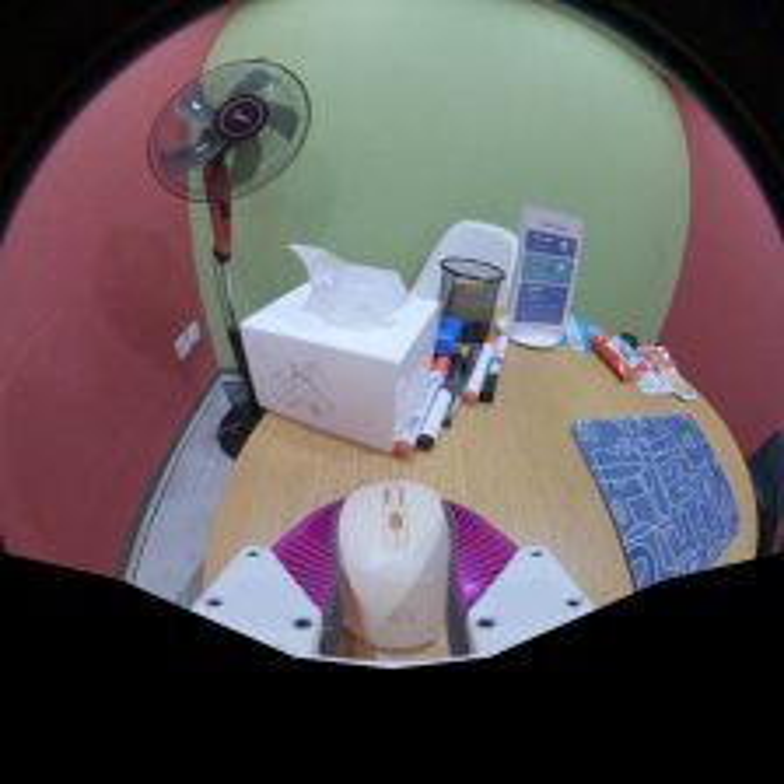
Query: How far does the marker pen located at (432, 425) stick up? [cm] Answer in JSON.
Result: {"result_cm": 1.7}
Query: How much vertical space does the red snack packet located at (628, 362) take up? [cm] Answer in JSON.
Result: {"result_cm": 3.4}
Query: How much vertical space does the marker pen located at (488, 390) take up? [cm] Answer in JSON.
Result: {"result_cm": 1.6}
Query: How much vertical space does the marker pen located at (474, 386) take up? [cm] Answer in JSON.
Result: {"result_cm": 1.7}
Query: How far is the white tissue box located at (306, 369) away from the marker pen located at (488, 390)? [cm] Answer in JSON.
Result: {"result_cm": 18.5}
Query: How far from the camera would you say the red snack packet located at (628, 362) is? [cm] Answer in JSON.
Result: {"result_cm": 36.7}
